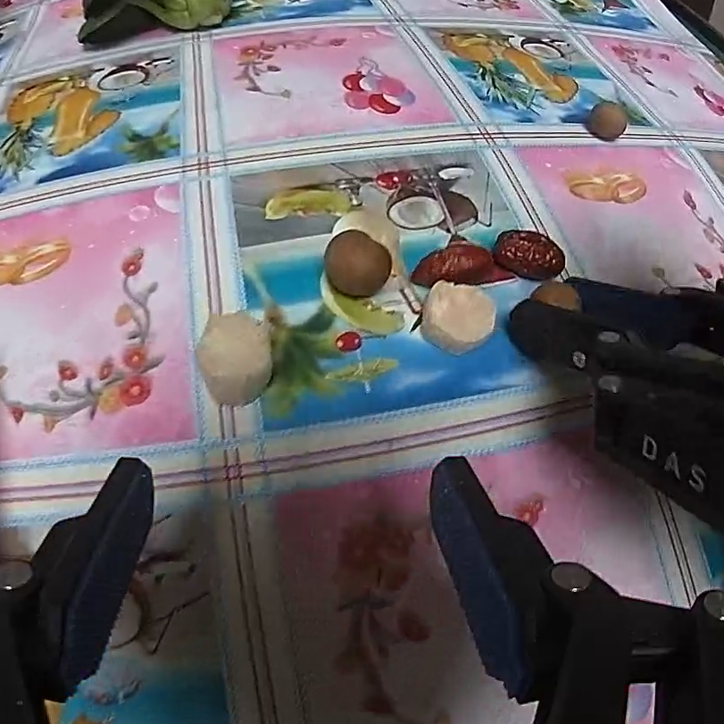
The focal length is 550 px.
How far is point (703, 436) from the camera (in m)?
0.093
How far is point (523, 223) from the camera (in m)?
0.229
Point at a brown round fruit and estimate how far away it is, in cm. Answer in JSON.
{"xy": [356, 263], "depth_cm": 19.5}
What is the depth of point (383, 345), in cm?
19.7
